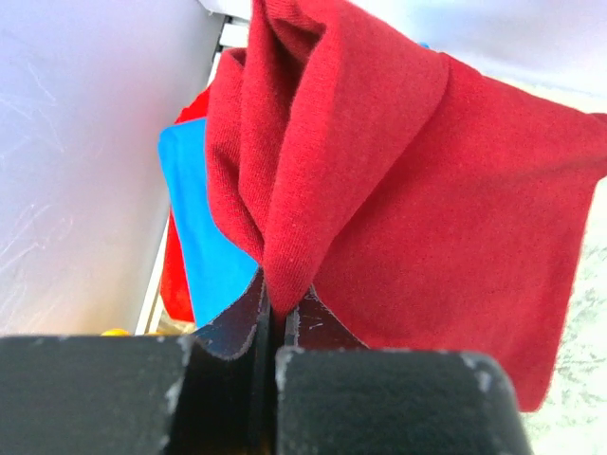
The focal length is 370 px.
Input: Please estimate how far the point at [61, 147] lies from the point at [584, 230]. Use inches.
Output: 15 in
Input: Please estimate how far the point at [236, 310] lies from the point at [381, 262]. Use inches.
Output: 4 in
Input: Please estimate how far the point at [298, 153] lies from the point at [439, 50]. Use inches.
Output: 10 in
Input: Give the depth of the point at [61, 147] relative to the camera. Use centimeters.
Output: 27 cm
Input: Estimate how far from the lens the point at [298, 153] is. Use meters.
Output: 0.11 m
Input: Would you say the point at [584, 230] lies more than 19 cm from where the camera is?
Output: yes
